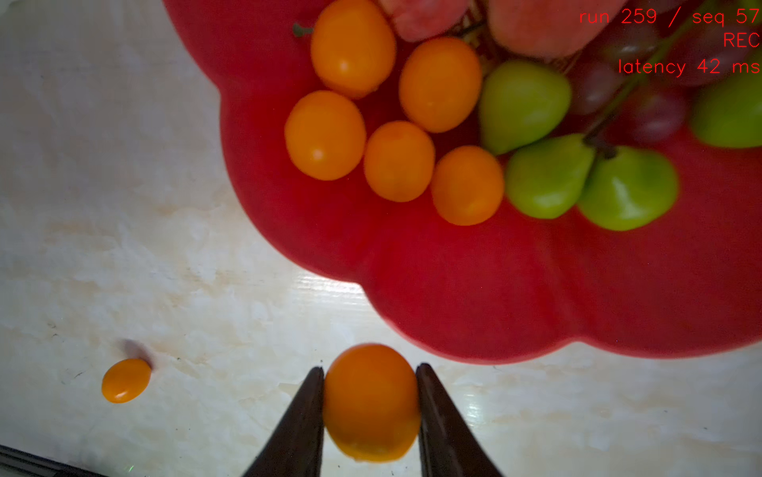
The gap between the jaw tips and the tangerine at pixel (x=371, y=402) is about 0.017 m.
